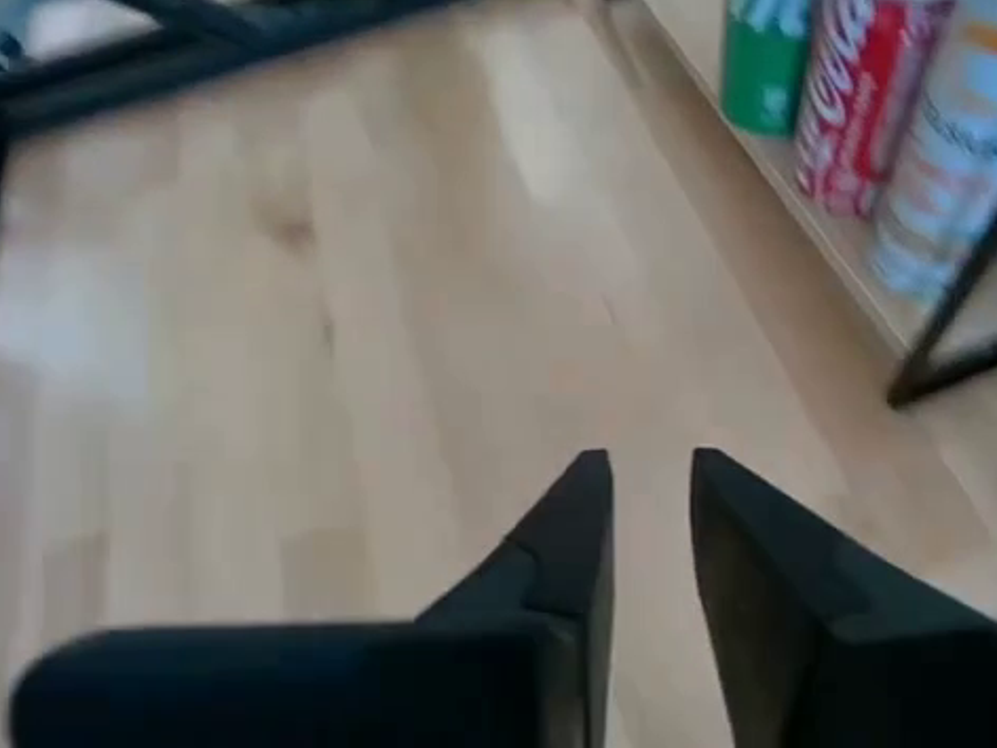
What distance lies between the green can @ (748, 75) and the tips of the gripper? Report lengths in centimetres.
Approximately 31.3 cm
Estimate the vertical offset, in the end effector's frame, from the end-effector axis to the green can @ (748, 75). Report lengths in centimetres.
7.3 cm up
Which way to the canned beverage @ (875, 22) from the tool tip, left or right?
Right
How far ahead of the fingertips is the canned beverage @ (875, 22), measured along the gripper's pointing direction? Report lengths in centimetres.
Approximately 20.2 cm
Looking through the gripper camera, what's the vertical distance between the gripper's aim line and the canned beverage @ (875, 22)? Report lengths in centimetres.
8.8 cm up
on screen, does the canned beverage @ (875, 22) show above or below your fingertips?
Above
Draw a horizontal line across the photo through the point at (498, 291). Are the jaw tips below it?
Yes
